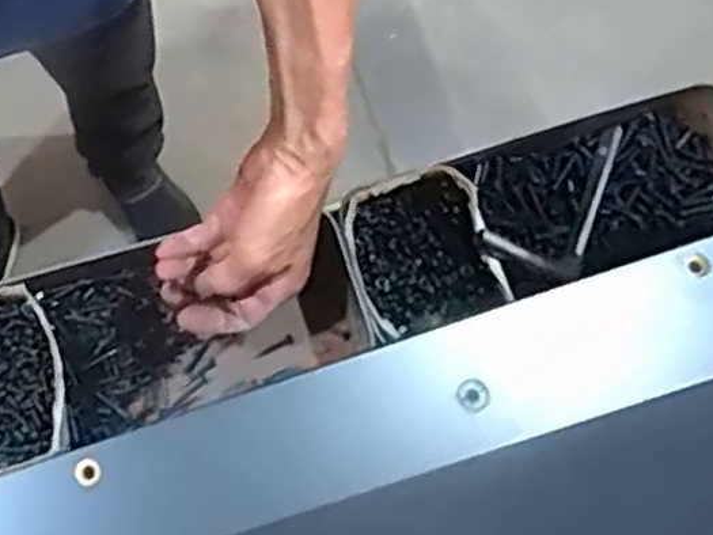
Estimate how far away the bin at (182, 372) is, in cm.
67.2
